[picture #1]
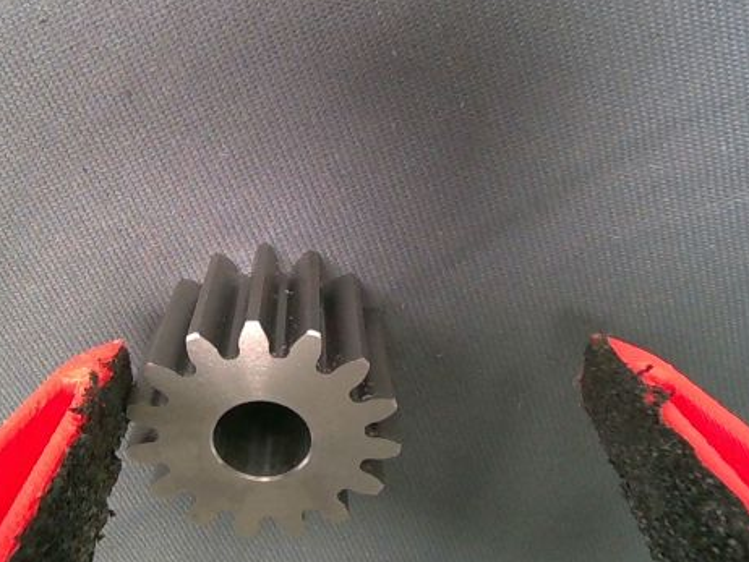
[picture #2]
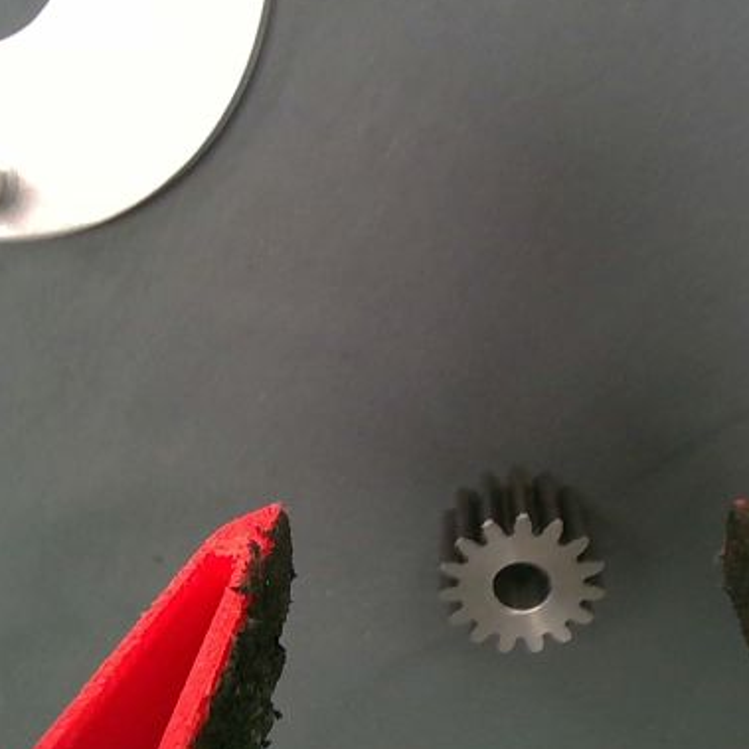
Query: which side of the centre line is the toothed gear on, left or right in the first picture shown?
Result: left
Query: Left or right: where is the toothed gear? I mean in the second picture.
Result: right
